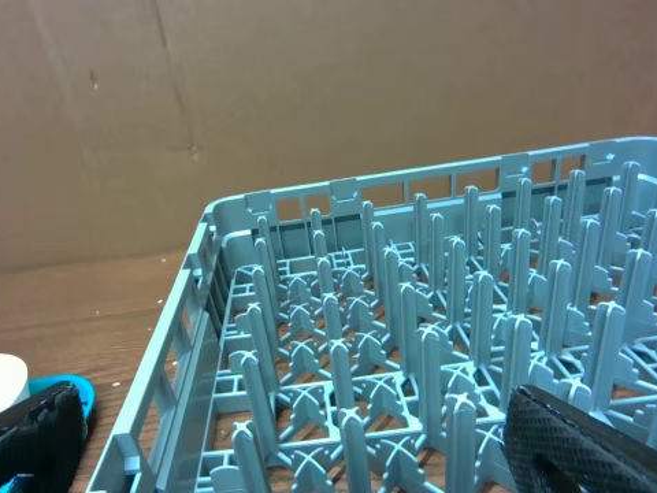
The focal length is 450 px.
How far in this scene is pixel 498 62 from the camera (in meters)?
0.57

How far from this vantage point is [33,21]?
1.624 ft

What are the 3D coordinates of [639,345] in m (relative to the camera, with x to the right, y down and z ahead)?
(0.242, 0.077, 0.364)

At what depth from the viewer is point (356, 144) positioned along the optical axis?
1.960 feet

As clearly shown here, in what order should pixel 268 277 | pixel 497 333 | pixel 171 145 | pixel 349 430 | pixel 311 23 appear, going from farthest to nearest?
1. pixel 171 145
2. pixel 311 23
3. pixel 268 277
4. pixel 497 333
5. pixel 349 430

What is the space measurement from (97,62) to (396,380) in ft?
1.65

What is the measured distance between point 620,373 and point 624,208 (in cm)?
21.9

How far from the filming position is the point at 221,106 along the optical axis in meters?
0.56

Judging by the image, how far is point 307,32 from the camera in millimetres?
529

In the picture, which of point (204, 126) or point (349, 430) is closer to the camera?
point (349, 430)

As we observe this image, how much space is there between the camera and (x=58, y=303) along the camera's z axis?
1.746ft

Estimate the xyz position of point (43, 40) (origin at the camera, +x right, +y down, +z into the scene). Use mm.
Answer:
(-345, -249, 506)

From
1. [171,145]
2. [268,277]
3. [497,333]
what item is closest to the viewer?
[497,333]

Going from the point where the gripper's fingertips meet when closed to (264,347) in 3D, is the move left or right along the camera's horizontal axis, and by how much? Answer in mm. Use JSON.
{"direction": "left", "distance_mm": 39}

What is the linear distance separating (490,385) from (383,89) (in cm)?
38.5

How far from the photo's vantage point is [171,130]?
1.863 feet

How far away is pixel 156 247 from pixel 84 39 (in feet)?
0.94

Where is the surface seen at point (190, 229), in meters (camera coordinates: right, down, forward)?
(-0.201, -0.025, 0.634)

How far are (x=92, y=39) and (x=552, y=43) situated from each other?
559 mm

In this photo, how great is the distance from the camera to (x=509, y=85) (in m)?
0.58

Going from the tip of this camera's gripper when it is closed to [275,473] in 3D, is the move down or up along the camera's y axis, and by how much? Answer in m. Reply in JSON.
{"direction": "down", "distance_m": 0.111}

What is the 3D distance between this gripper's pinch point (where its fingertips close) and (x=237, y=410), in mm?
275

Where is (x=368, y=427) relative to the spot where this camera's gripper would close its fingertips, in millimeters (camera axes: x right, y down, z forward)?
(35, 92, 218)

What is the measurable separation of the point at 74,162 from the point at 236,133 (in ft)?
0.74

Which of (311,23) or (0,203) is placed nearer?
(311,23)

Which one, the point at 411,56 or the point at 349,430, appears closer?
the point at 349,430

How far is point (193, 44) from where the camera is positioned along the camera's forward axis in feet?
1.72
